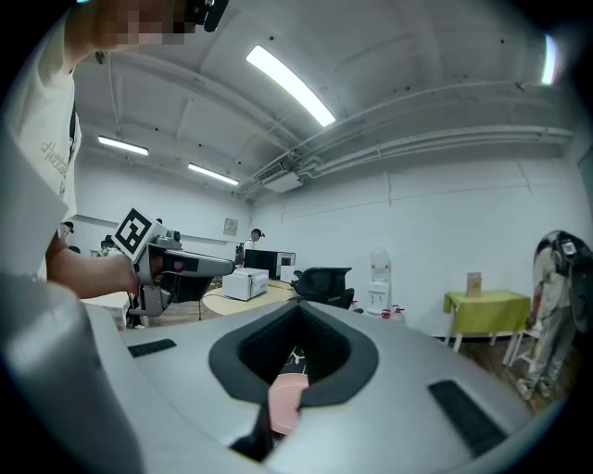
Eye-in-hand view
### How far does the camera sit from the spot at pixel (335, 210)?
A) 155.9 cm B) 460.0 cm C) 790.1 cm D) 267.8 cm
D

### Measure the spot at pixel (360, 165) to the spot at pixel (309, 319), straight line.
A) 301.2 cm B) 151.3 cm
A

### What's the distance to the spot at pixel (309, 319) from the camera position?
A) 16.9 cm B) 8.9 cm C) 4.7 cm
B

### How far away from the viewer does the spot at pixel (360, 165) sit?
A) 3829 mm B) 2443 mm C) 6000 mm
B

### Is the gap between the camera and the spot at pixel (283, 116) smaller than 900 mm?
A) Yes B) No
B

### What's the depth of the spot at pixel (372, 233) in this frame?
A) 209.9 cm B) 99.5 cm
A

